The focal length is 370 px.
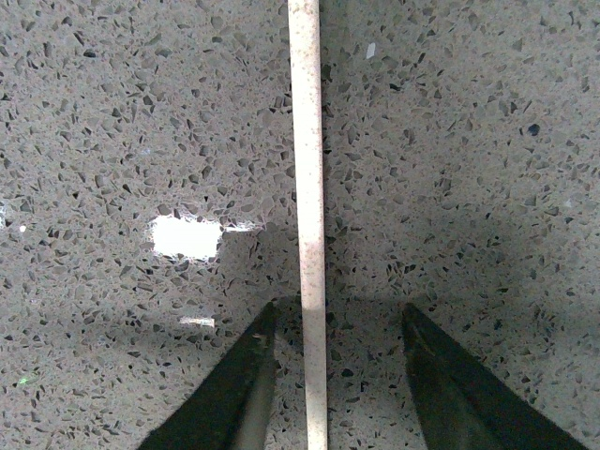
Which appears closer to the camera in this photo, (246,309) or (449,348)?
(449,348)

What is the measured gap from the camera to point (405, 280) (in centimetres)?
10.1

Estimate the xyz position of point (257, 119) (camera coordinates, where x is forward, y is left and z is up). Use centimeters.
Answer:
(9.4, 1.1, 2.8)

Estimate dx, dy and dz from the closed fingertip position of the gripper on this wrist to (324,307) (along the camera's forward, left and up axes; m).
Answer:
(-0.001, 0.001, 0.002)

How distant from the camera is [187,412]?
0.204ft

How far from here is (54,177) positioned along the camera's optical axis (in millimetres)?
99

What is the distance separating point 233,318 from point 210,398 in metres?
0.04

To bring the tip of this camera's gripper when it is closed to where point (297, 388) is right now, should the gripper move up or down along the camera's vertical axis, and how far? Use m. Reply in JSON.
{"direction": "down", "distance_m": 0.024}

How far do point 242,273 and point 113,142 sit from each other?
4.8 centimetres

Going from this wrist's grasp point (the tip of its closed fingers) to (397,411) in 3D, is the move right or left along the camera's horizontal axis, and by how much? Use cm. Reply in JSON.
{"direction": "right", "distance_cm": 2.1}

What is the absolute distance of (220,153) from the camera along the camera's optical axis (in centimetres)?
9.6

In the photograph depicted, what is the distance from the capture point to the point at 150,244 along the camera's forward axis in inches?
3.99

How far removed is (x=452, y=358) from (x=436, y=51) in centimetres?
7.1

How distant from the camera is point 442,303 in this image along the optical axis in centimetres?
10.2

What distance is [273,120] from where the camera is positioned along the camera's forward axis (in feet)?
0.31

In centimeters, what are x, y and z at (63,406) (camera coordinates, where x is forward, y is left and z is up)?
(11.3, 7.2, -5.4)

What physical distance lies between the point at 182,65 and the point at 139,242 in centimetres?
4.8

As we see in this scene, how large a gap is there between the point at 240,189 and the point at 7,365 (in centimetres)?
8.9

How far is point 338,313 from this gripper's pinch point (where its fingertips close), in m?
0.004

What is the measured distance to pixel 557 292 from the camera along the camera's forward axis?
10.0 centimetres

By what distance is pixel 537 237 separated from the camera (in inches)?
3.83

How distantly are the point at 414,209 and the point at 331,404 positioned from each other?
0.06m

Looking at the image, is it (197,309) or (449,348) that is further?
(197,309)

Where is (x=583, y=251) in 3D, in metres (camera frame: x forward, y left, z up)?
(0.098, -0.075, -0.006)
